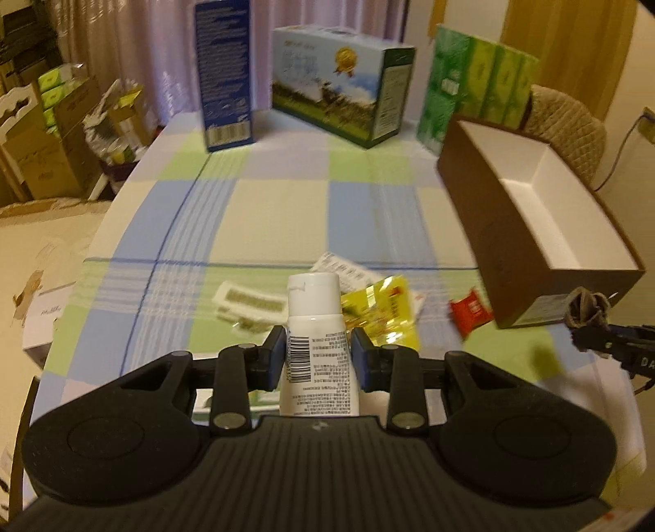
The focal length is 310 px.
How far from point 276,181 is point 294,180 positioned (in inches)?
1.16

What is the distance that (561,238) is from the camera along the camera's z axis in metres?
0.442

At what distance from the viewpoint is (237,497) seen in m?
0.039

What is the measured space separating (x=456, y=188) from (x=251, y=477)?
0.494m

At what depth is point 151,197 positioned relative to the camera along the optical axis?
1.406ft

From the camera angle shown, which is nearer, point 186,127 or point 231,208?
point 231,208

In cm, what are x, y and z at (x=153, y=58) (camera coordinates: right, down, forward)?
(-82.9, -100.4, 110.0)

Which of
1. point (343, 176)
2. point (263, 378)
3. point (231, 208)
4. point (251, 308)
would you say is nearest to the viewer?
point (263, 378)

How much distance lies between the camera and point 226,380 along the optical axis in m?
0.079

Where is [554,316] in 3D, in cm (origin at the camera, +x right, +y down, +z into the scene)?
(29.9, 7.2, 30.4)

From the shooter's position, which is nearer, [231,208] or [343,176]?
[231,208]

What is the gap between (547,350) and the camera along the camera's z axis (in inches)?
11.84

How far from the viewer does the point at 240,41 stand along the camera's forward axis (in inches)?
14.92

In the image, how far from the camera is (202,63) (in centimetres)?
38.1

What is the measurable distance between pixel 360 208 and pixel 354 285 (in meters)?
0.159

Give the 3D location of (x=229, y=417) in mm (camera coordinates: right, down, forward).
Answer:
(-21, 36, 62)

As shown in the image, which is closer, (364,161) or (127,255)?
(127,255)

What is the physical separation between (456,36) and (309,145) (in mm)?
350

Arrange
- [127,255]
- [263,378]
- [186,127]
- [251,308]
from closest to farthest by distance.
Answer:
1. [263,378]
2. [251,308]
3. [127,255]
4. [186,127]

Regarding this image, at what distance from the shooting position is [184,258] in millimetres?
361

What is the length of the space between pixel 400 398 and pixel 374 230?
0.356m

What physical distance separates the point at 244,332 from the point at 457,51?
553 millimetres

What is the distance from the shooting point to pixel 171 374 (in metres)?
0.078
